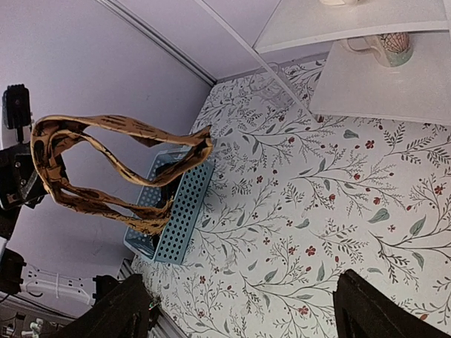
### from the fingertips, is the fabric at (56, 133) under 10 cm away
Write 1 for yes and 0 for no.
0

